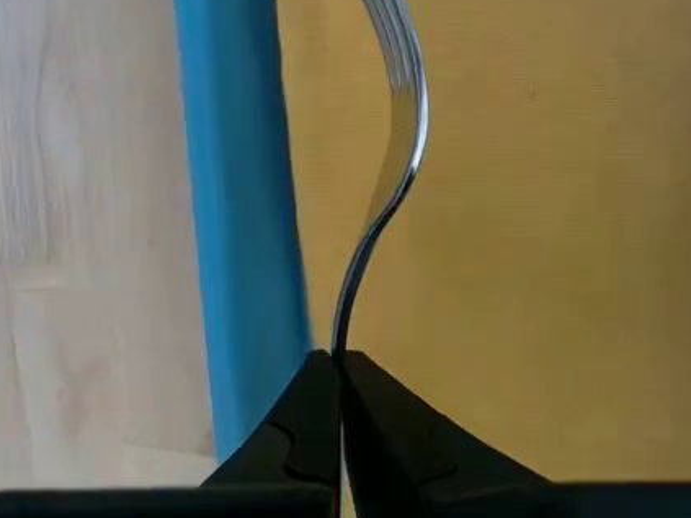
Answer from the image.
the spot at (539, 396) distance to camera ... 5 inches
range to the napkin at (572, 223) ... 5 inches
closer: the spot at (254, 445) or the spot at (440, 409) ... the spot at (254, 445)
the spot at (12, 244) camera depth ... 7 inches
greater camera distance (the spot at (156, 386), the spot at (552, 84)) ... the spot at (156, 386)
